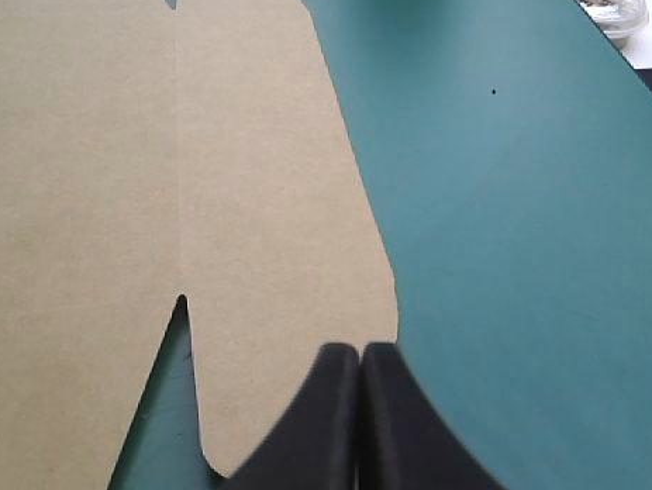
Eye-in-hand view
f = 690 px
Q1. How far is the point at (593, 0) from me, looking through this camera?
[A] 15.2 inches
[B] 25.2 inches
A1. [B] 25.2 inches

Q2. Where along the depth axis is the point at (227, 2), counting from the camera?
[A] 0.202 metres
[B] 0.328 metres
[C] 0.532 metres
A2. [C] 0.532 metres

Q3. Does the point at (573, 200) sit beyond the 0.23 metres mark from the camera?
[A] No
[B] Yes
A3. [B] Yes

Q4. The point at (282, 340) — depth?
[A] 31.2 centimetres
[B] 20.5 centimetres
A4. [A] 31.2 centimetres

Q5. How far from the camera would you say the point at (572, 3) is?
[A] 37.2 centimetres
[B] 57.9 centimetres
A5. [B] 57.9 centimetres

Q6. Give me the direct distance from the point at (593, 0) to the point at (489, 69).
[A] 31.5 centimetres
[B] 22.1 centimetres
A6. [B] 22.1 centimetres

